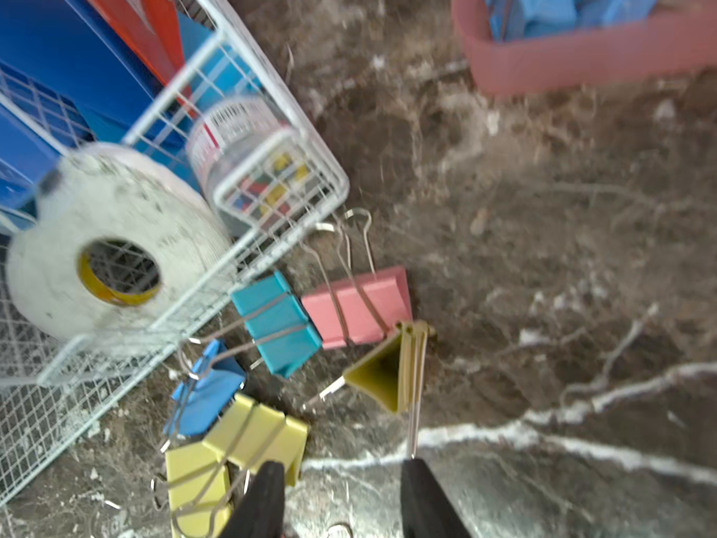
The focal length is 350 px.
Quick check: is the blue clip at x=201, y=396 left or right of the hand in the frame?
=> left
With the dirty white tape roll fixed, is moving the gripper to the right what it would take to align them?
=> no
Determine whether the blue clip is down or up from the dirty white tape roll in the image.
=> down
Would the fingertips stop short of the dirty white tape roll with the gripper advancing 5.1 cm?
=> yes
